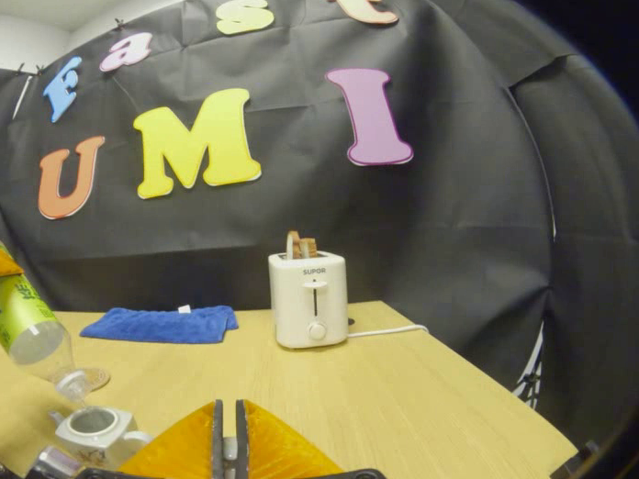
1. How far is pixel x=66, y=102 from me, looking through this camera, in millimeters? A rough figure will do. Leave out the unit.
822
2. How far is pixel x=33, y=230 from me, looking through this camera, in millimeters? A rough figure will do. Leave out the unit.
763
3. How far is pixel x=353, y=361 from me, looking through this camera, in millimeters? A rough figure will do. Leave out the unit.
425
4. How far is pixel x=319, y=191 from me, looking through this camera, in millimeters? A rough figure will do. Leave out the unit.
725
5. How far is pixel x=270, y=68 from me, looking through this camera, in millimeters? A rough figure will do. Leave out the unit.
748
